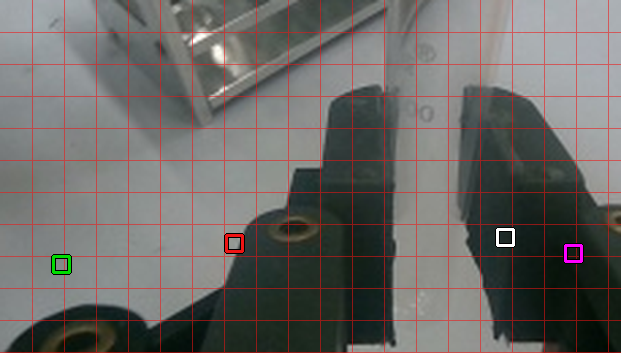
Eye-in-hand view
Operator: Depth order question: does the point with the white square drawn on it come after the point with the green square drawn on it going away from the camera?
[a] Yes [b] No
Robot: [b] No
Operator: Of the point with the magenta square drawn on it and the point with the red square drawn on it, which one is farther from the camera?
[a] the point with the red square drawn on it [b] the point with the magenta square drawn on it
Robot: [a] the point with the red square drawn on it
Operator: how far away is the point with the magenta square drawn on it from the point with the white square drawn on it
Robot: 0.4 inches
